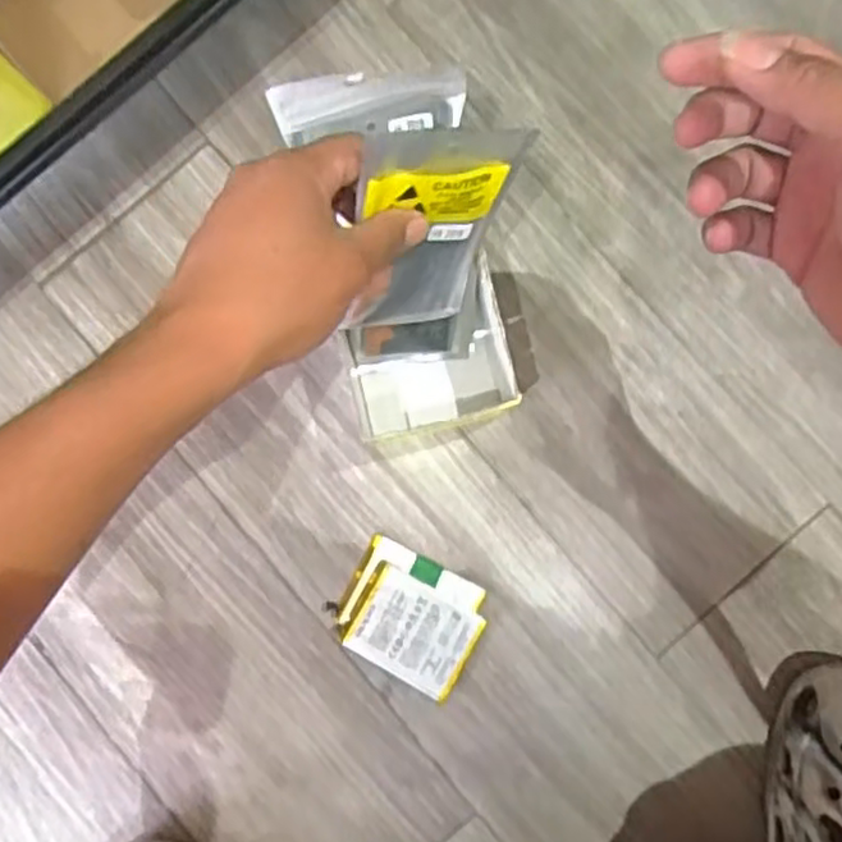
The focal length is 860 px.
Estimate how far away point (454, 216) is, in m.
0.433
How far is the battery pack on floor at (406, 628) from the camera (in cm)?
56.8
